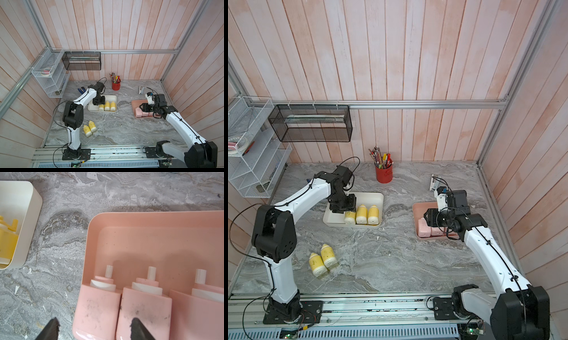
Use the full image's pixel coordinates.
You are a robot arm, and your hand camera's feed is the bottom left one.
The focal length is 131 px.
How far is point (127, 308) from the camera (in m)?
0.148
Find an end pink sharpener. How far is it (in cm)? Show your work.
Pixel: (96, 306)
Endpoints: (77, 303), (119, 309)
Size in pixels = √((119 − 77)² + (309 − 303)²) = 42 px
Physical size ≈ 5.2 cm
Distance from the camera = focal length × physical size / size in pixels = 131 × 5.2 / 42 = 16.2 cm
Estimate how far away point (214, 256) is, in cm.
19.8
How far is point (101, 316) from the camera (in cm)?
15.3
